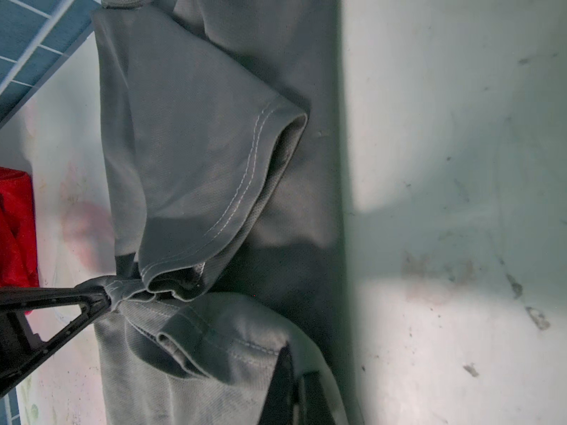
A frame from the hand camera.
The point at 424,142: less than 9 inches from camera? yes
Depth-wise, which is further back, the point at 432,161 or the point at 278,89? the point at 278,89
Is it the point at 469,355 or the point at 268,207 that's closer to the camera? the point at 469,355
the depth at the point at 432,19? about 4 inches
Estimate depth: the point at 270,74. about 5 inches
